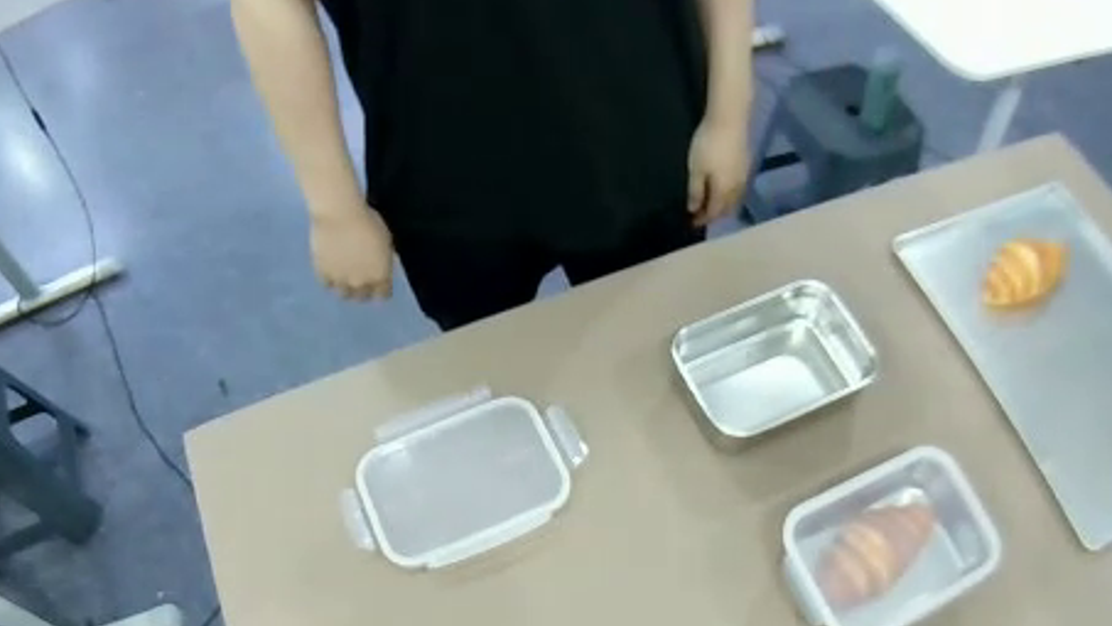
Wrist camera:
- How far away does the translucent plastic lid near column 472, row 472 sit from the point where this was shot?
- About 836 millimetres from the camera.
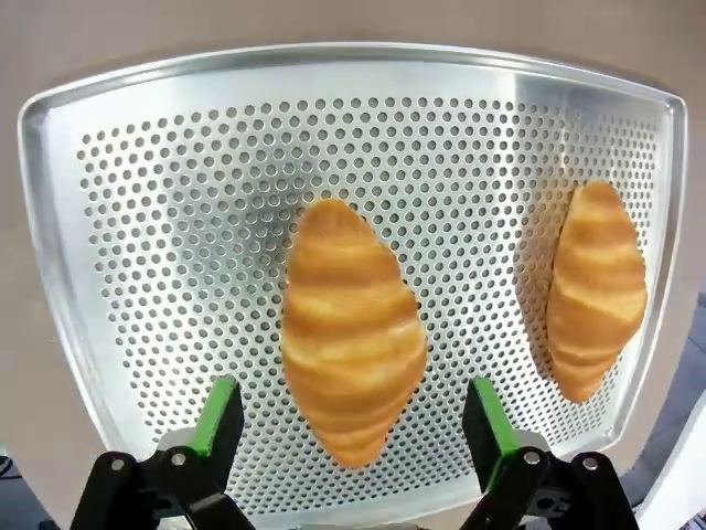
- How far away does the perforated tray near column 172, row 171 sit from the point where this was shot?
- About 166 millimetres from the camera.
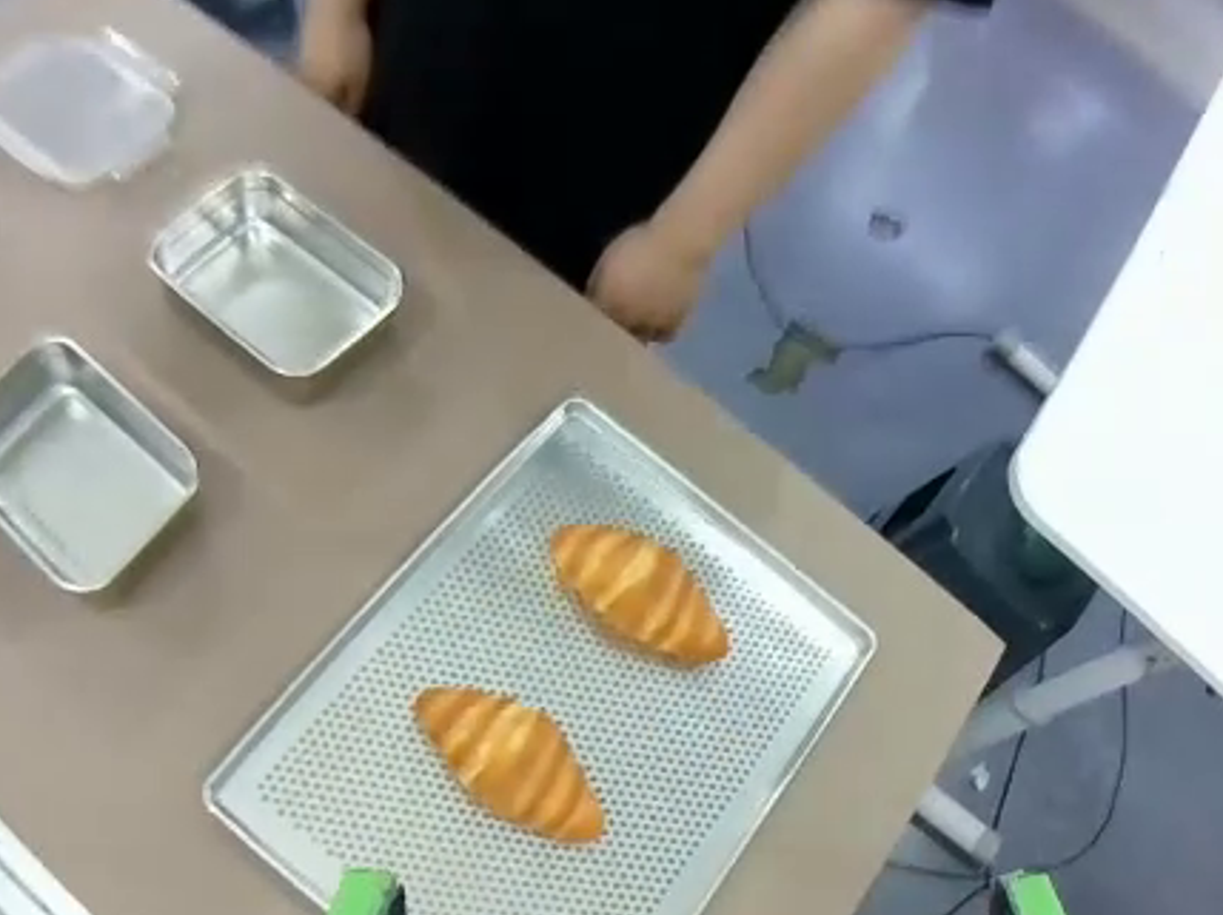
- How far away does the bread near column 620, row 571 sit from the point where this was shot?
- About 707 millimetres from the camera.
